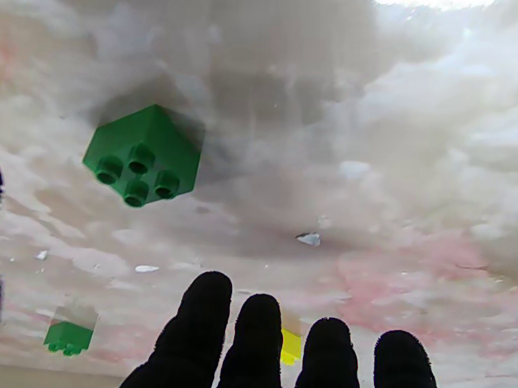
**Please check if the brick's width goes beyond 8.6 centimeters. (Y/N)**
N

